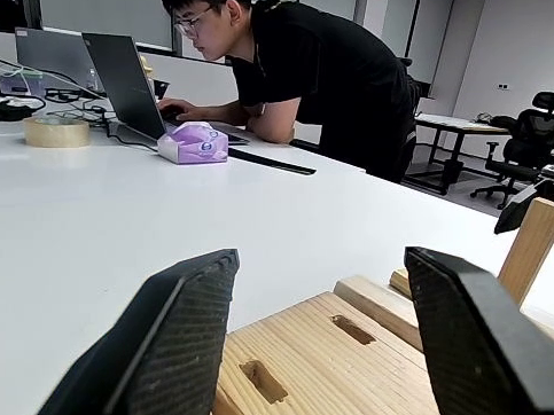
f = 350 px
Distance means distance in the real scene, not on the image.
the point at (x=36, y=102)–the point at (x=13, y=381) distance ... 117.3 centimetres
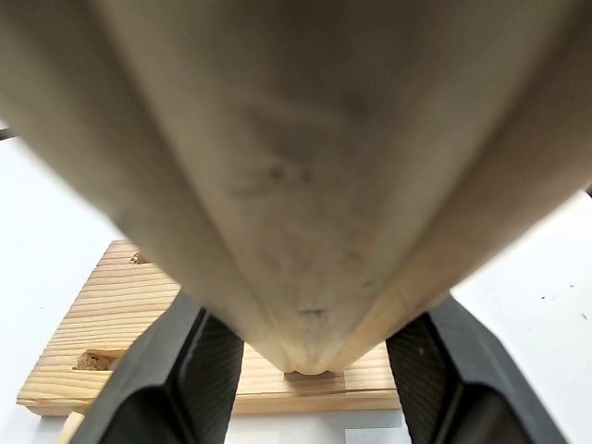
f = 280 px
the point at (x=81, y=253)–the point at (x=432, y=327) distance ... 30.0 centimetres
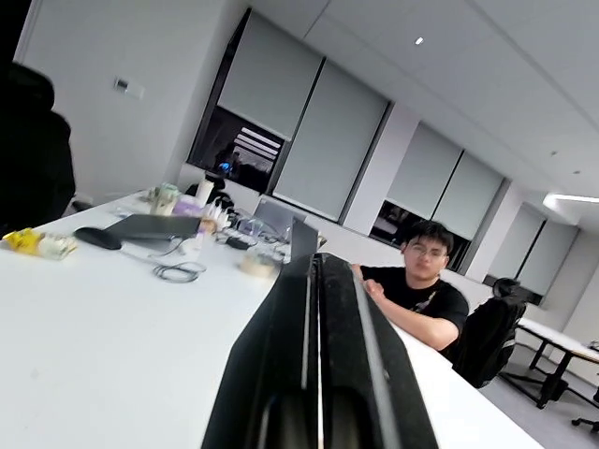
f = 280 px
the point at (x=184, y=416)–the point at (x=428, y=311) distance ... 100.5 centimetres
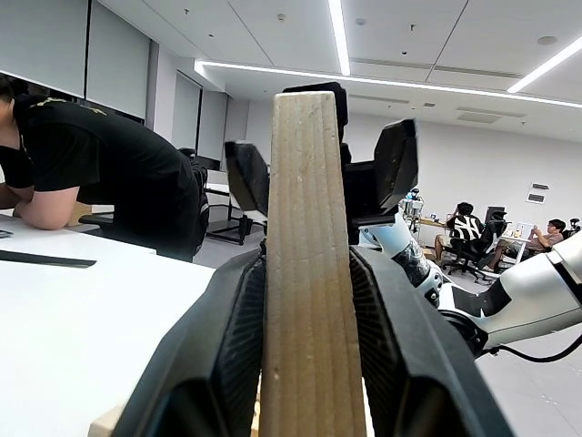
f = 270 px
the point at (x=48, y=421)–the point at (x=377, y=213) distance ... 37.5 centimetres
